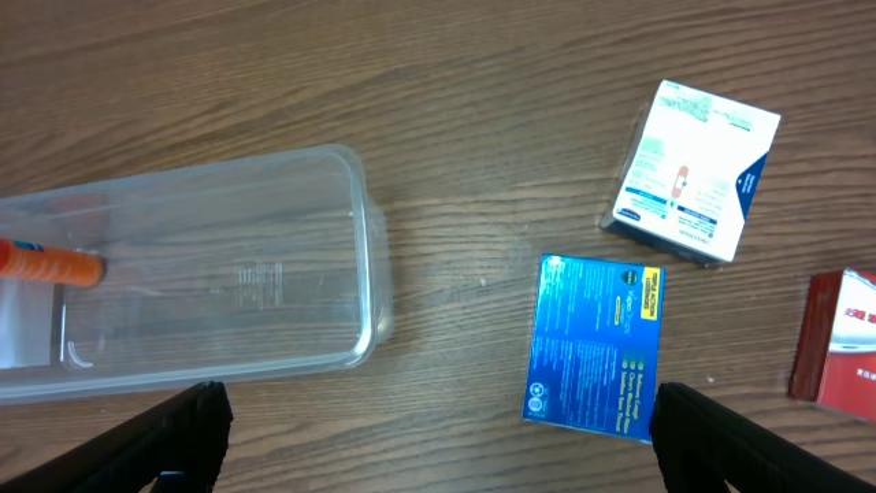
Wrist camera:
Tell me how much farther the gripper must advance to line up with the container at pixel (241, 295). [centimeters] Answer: Around 24.4 centimeters.
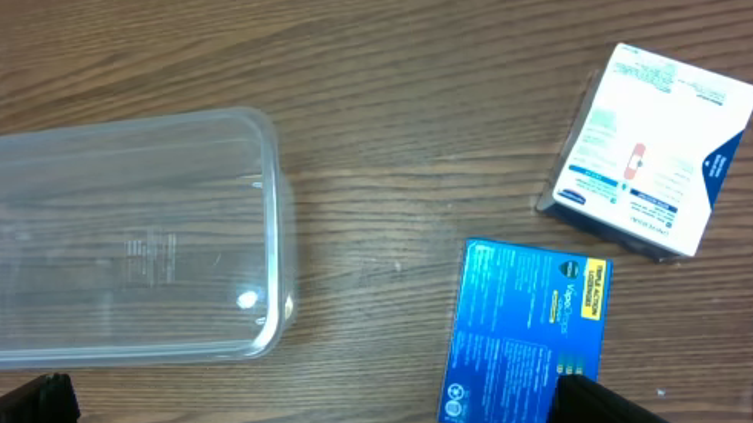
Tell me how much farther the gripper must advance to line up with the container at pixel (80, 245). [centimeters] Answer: Around 26.8 centimeters.
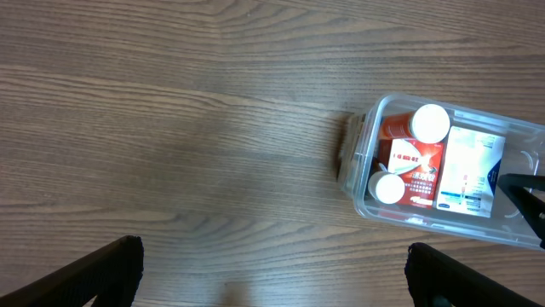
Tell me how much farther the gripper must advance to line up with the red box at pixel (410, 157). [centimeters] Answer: Around 24.0 centimeters.
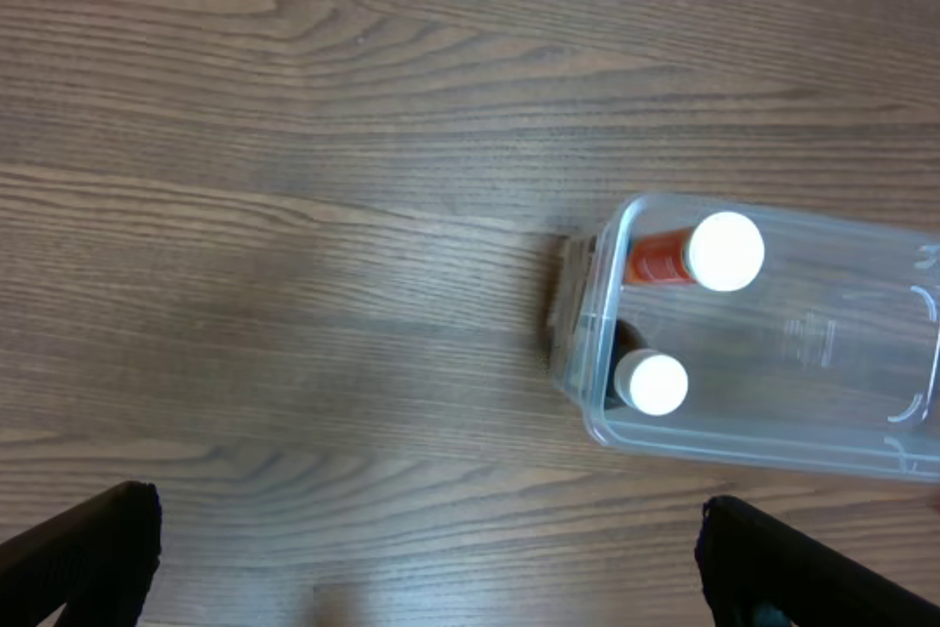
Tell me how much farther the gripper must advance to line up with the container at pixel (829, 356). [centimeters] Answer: Around 28.4 centimeters.
